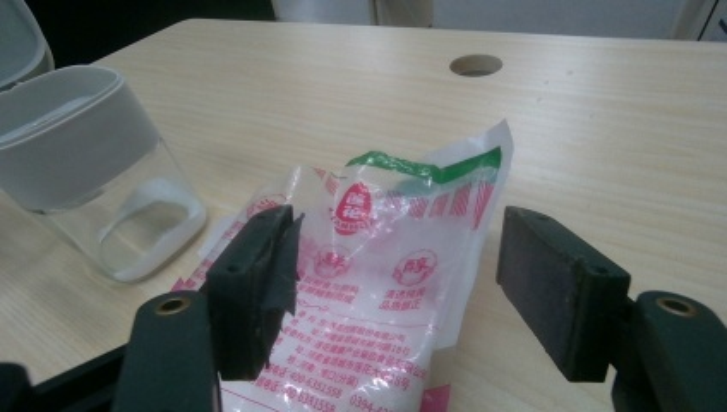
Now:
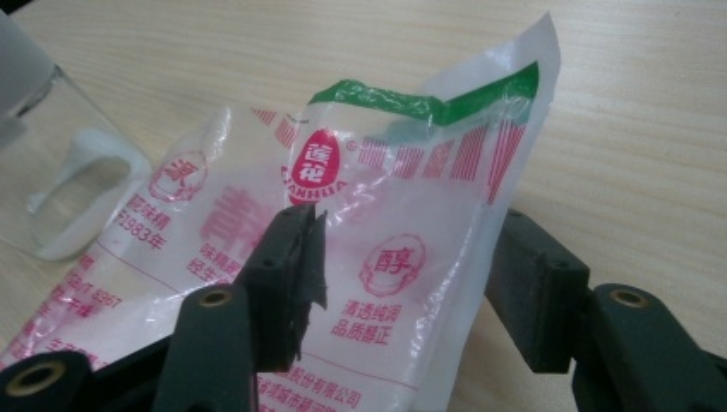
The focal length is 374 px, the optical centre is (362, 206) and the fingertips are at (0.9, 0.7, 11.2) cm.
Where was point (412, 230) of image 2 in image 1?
[426, 247]
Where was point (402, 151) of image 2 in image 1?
[413, 199]
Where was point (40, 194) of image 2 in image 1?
[107, 228]
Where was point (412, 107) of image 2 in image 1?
[419, 171]
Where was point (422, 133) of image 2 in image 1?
[426, 188]
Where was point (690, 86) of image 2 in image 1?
[602, 164]
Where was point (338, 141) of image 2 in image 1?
[369, 191]
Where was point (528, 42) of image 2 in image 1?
[494, 134]
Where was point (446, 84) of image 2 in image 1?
[442, 157]
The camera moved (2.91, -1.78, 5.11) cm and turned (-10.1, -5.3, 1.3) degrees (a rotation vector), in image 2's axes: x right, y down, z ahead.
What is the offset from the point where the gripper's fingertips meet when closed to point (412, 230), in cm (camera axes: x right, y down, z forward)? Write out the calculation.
Same point in image 1: (426, 247)
Lens distortion: small
With the camera's turn undone = (426, 247) rotated by (10.1, 5.3, -1.3) degrees = (462, 179)
Shift in y = 179 - 230 = -51 px
Pixels from centre = 179 - 206 = -27 px
Depth = (focal length × move down - pixels from centre × move ahead) / shift = (374 × (-1.78) - (-27) × 5.11) / (-51) = (-665.72 - (-137.97)) / (-51) = -527.75 / (-51) = 10.3 cm
Right of the camera = (x - centre x) × depth / focal length = (412 - 362) × 10.3 / 374 = 1.4 cm
Down from the camera = (y - centre y) × depth / focal length = (230 - 206) × 10.3 / 374 = 0.7 cm
Offset = (right, down, depth) - fingertips = (1.4, 0.7, 10.3) - (0.9, 0.7, 11.2) = (0.5, 0.0, -0.9) cm
If I closed now, would that point be between the fingertips? yes
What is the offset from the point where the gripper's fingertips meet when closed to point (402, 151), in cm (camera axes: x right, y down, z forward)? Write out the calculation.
Same point in image 1: (413, 199)
Lens distortion: small
With the camera's turn undone = (413, 199) rotated by (10.1, 5.3, -1.3) degrees = (449, 130)
Shift in x = 449 - 402 = 47 px
Pixels from centre = 449 - 362 = 87 px
Depth = (focal length × move right - pixels from centre × move ahead) / shift = (374 × 2.91 - 87 × 5.11) / 47 = (1088.34 - 444.57) / 47 = 643.77 / 47 = 13.7 cm
Right of the camera = (x - centre x) × depth / focal length = (402 - 362) × 13.7 / 374 = 1.5 cm
Down from the camera = (y - centre y) × depth / focal length = (151 - 206) × 13.7 / 374 = -2.0 cm
Offset = (right, down, depth) - fingertips = (1.5, -2.0, 13.7) - (0.9, 0.7, 11.2) = (0.6, -2.7, 2.5) cm
If I closed now, would that point be between the fingertips? no
